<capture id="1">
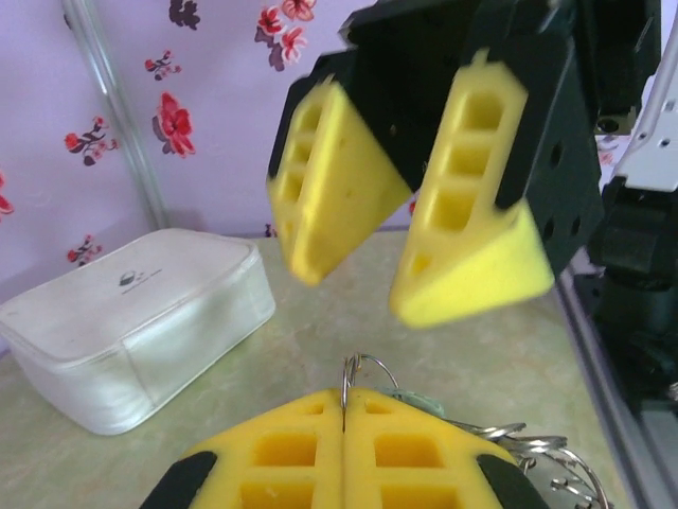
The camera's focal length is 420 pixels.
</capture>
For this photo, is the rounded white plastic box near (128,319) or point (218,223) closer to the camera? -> The rounded white plastic box near (128,319)
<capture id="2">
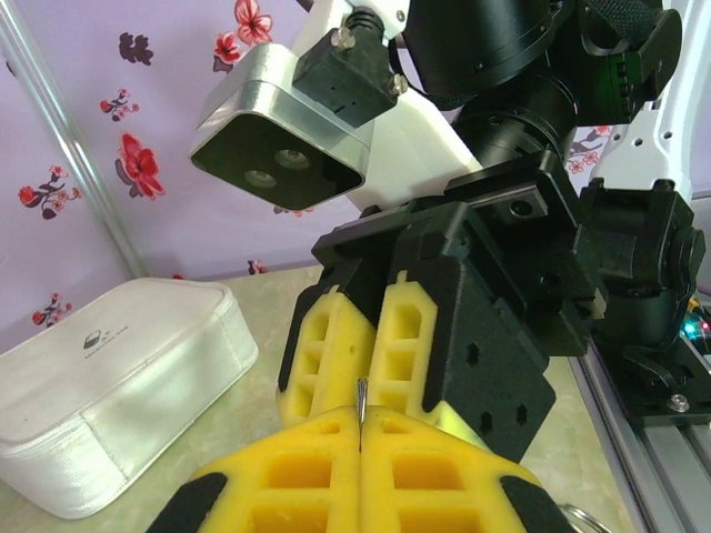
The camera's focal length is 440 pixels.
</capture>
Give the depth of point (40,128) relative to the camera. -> 71.4 cm
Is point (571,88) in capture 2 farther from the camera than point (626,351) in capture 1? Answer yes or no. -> No
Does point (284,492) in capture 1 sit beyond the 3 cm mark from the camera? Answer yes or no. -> Yes
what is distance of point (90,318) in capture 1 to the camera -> 42.3 cm
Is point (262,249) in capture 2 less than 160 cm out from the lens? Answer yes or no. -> Yes
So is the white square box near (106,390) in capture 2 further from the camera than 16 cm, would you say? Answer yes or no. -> Yes
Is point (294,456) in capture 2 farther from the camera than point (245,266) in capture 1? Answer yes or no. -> No
